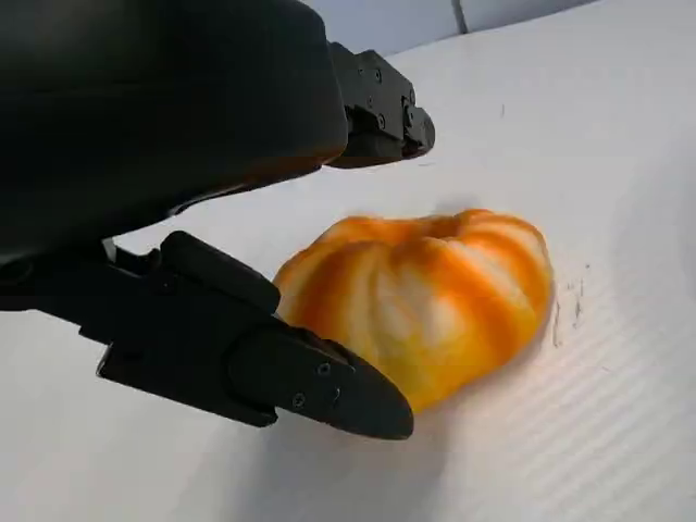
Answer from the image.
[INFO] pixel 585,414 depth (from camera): 12.5 cm
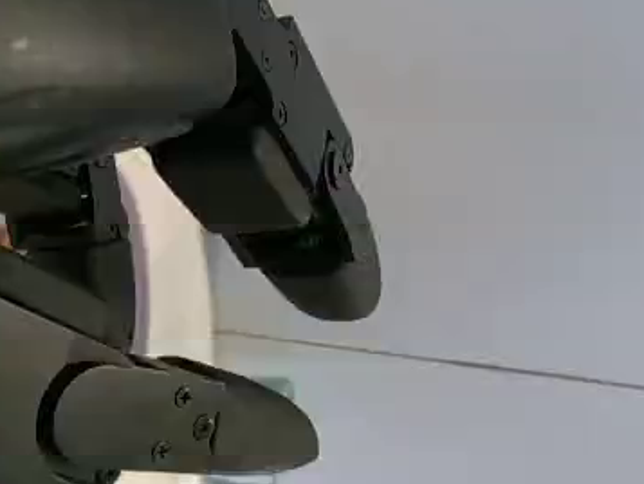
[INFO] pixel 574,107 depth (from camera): 52.5 cm
